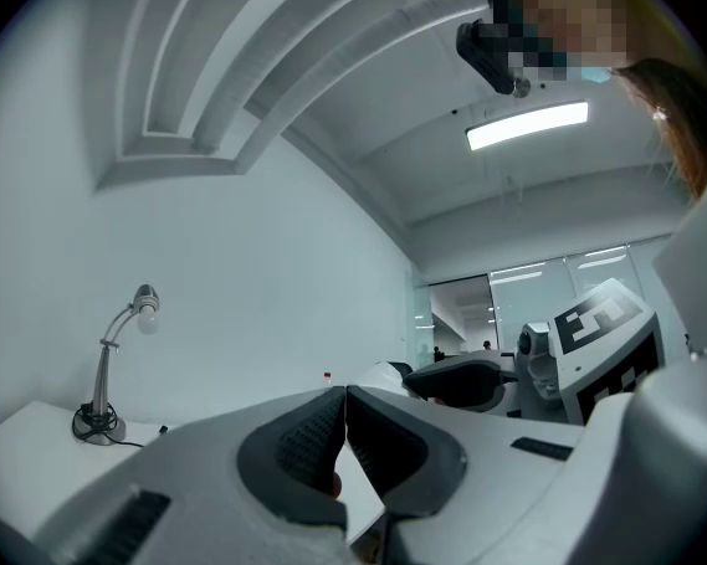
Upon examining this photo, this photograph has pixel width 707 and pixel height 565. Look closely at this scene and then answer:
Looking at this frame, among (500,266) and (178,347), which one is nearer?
(178,347)

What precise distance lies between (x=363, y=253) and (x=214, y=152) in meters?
1.22

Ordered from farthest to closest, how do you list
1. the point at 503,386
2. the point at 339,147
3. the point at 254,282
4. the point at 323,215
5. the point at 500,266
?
the point at 500,266, the point at 339,147, the point at 323,215, the point at 254,282, the point at 503,386

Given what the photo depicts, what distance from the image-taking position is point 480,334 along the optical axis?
11.671 feet

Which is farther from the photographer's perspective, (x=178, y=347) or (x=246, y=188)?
(x=246, y=188)

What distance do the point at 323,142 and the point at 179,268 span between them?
6.035ft

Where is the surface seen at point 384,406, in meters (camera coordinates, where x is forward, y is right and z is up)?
(0.074, 0.015, -0.056)

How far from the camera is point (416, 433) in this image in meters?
0.05

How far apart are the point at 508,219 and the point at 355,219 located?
95.48 inches

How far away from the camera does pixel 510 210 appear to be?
2.31 meters

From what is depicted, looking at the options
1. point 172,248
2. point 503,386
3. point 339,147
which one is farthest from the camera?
point 339,147

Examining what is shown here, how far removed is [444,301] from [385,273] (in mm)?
2239

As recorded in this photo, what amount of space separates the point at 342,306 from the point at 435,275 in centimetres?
207.3

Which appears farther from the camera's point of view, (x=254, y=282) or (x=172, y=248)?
(x=254, y=282)

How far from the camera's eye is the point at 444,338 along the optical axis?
4.19 m

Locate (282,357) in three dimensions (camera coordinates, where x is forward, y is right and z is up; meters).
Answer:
(0.784, -0.324, -0.341)

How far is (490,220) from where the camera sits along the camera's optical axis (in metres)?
2.47

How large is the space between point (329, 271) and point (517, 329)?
246.4cm

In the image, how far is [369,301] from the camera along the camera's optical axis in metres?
1.48

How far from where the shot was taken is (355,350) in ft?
4.01

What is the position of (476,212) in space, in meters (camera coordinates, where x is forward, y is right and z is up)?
(2.613, 1.933, 1.114)

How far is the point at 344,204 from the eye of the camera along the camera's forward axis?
149.0cm

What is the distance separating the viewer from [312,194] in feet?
3.90
